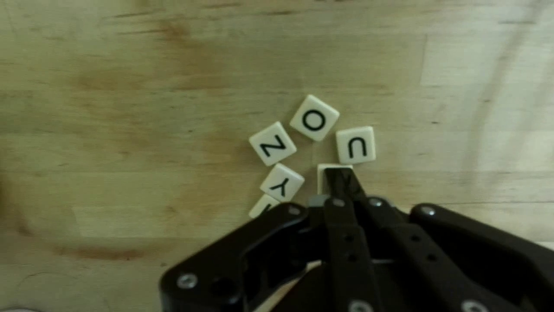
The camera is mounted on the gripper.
width across the tile at pixel 316,116: 0.02 meters.
camera range to the tile at pixel 316,116: 0.16 meters.
